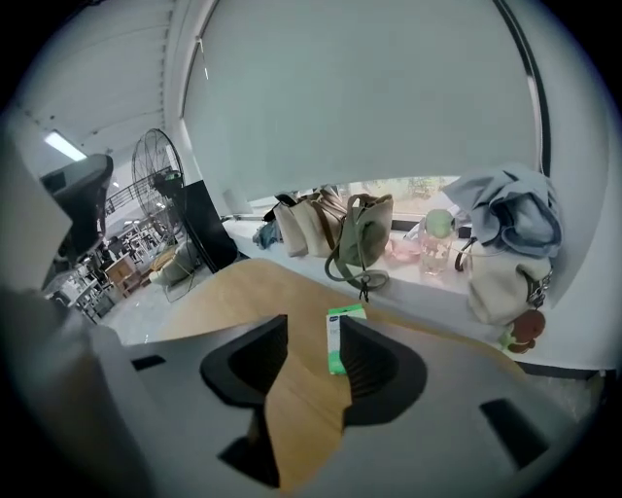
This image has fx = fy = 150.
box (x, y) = <334, 339>
